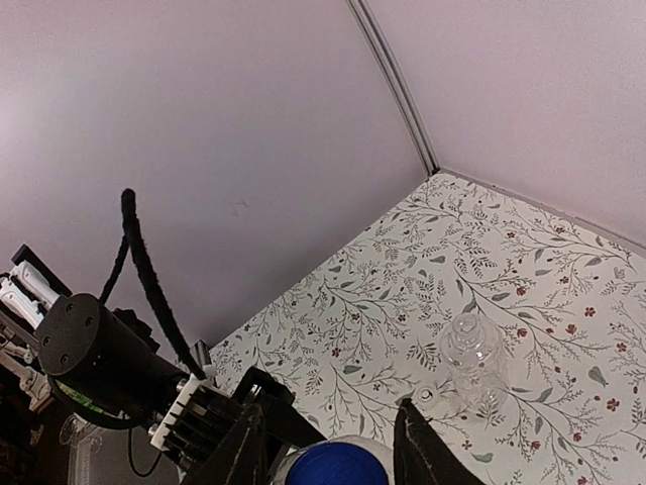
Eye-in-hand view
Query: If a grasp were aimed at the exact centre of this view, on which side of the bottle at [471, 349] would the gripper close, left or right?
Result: Left
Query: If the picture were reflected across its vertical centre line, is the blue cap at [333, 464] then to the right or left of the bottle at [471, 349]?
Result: Right
